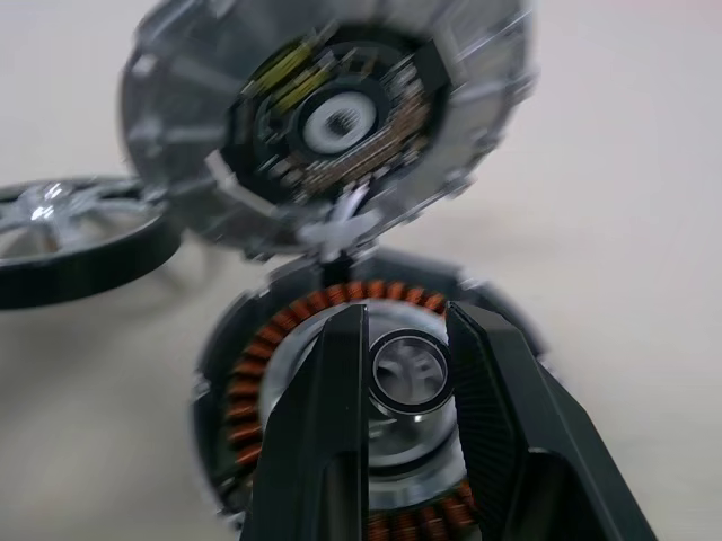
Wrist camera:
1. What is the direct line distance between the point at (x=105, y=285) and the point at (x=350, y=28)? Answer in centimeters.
10.4
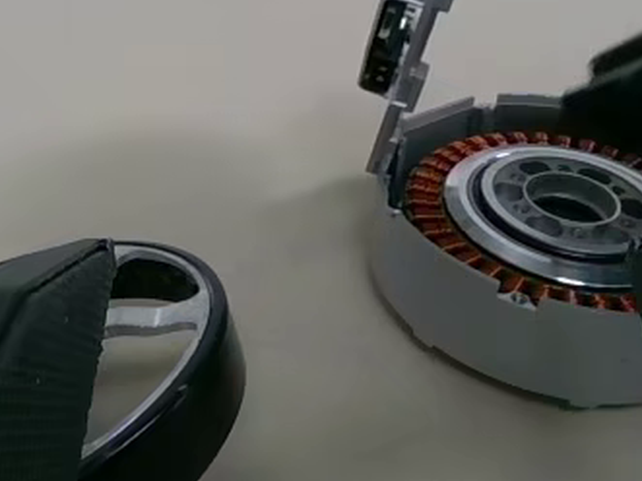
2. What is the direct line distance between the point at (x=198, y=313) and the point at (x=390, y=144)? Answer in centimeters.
6.1
